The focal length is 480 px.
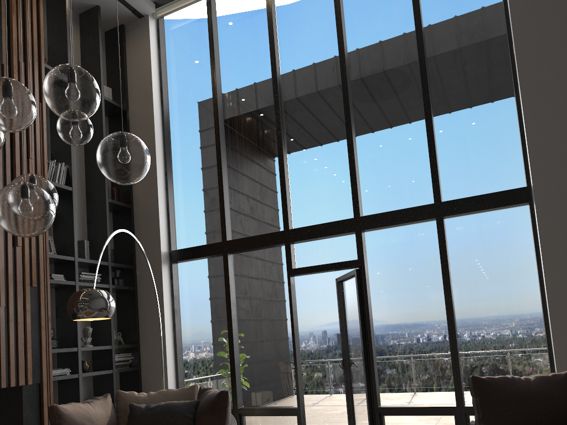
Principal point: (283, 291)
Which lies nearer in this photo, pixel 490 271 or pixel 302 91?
pixel 490 271

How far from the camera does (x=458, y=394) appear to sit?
4.76m

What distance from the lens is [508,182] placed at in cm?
477

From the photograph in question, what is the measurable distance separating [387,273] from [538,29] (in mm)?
2664

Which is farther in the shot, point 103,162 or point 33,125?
point 33,125

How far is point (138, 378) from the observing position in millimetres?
6231

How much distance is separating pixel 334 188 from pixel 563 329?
8.99 ft

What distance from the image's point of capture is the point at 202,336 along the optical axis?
6.21 metres

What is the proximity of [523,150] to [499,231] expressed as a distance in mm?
782

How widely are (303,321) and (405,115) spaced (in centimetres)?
1916

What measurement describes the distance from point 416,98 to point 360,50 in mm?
915

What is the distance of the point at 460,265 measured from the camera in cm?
492

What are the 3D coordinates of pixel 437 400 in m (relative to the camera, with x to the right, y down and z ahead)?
(1.57, 1.11, 4.95)

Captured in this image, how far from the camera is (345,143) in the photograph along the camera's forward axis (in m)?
5.53

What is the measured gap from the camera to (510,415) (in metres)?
3.32

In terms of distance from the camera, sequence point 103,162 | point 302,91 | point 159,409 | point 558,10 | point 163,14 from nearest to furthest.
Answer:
point 103,162
point 159,409
point 558,10
point 302,91
point 163,14

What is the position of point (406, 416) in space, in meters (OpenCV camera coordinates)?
(1.28, 1.30, 5.05)

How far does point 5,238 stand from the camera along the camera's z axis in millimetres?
4609

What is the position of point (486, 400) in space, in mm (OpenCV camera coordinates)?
(1426, 766, 3405)

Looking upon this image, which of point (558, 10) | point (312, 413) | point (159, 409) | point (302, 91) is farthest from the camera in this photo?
point (312, 413)

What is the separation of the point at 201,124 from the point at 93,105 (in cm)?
466

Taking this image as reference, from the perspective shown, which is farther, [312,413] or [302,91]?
[312,413]

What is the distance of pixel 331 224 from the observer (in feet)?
17.8
